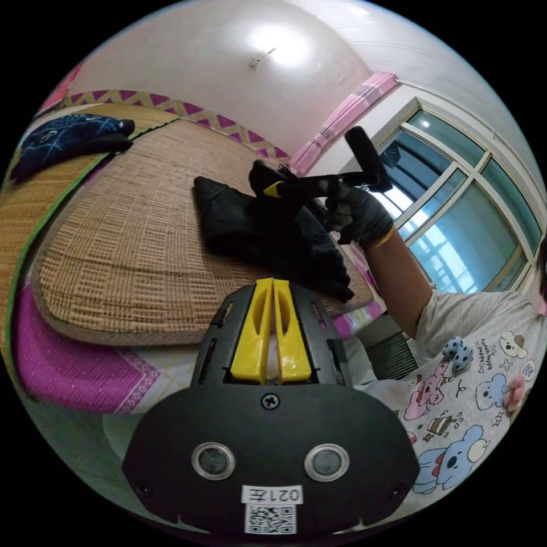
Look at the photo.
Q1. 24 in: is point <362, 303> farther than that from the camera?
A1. No

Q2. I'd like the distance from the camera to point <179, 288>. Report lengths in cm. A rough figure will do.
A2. I'd estimate 15 cm.

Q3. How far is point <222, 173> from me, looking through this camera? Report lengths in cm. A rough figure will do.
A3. That's 42 cm.

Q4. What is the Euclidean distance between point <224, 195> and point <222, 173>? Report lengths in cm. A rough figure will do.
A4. That's roughly 20 cm.

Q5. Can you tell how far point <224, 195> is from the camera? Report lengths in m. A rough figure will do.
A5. The camera is 0.29 m from point <224, 195>.

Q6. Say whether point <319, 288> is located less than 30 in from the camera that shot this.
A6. Yes

